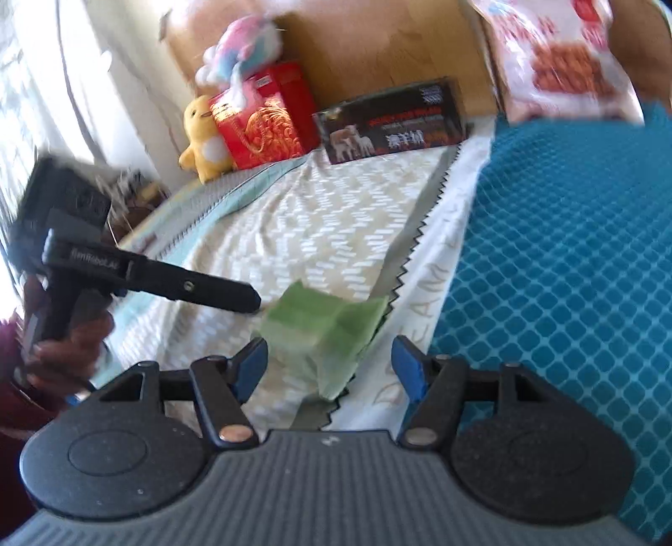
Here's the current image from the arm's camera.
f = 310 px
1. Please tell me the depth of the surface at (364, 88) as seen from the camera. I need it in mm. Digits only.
533
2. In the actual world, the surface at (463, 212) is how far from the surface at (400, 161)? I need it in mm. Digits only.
168
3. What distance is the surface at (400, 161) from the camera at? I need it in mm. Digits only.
358
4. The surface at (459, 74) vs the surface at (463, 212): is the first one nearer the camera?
No.
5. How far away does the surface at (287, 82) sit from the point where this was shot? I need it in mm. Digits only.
522
